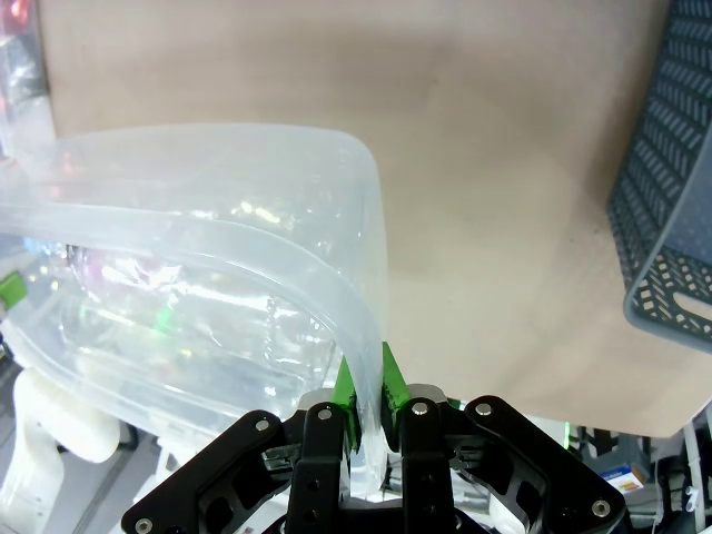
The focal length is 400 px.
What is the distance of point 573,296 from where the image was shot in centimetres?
36.5

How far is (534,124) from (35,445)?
96.5cm

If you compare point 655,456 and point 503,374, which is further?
point 655,456

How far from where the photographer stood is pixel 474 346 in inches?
17.54

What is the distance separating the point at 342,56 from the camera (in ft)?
0.97

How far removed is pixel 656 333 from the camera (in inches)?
8.75

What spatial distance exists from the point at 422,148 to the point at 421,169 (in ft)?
0.06

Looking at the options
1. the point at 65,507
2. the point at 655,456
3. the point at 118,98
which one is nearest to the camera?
the point at 118,98

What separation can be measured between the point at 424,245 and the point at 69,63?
1.598 feet

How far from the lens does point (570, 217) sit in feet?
1.05

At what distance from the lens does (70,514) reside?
6.384ft

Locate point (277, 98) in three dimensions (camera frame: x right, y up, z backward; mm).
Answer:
(-71, 159, -334)

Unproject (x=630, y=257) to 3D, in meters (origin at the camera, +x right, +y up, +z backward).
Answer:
(0.189, 0.012, -0.233)

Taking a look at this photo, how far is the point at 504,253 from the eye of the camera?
0.36 meters

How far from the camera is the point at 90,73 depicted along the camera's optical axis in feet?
1.19

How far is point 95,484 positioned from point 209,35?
2.96 metres

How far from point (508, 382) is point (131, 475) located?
100.86 inches

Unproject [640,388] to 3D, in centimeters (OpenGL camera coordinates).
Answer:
(36.1, -14.5, -40.8)

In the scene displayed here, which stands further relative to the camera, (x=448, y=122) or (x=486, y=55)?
(x=448, y=122)

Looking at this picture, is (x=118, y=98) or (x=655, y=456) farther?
(x=655, y=456)

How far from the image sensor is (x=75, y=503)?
1988 millimetres

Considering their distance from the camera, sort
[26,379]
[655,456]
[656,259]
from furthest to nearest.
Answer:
[655,456] → [26,379] → [656,259]

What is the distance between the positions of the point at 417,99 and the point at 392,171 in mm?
71
